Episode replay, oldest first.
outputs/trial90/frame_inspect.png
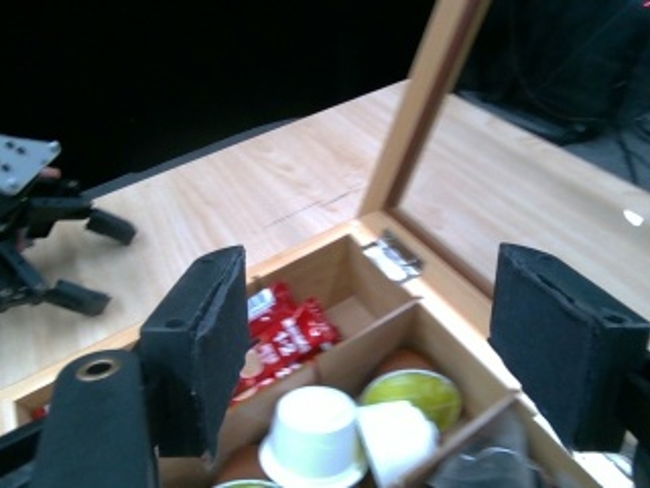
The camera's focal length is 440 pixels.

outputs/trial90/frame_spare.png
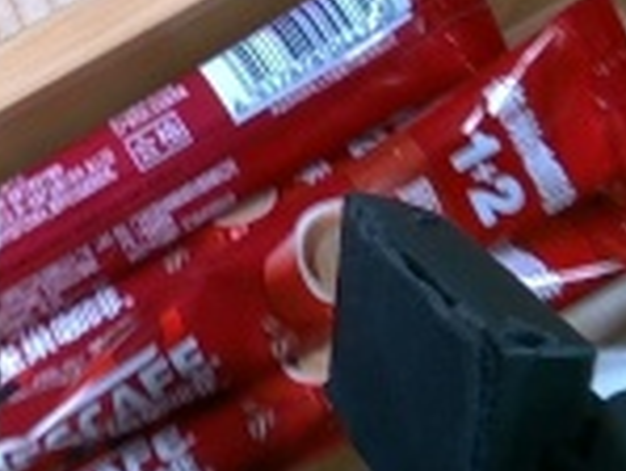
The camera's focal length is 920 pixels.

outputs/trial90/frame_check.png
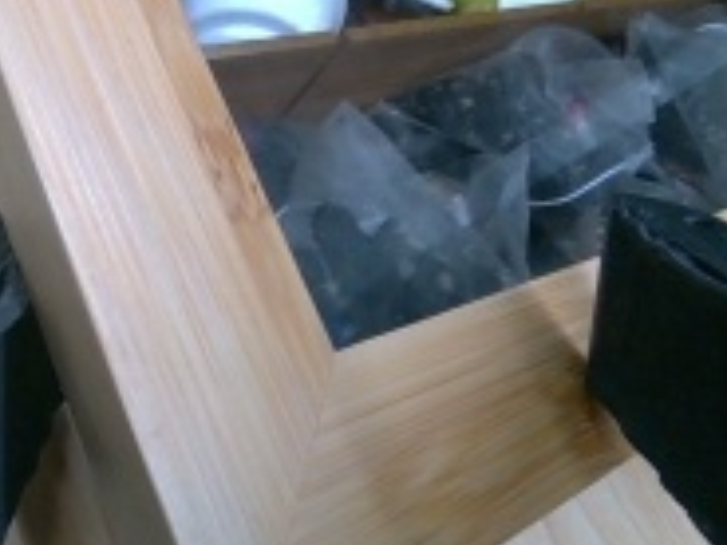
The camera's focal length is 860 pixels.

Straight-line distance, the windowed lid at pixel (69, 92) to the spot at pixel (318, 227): 7 centimeters.
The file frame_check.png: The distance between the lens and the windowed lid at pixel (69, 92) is 8 centimeters.
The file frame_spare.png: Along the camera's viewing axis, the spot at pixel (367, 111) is 15 centimeters out.
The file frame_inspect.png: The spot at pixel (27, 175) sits 31 centimeters from the camera.
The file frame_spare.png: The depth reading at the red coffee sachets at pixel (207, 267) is 14 centimeters.
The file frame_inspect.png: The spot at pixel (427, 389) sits 23 centimeters from the camera.
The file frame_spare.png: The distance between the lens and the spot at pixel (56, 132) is 14 centimeters.
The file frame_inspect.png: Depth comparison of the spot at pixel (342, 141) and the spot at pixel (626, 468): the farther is the spot at pixel (342, 141).
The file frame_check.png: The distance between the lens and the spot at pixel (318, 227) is 15 centimeters.
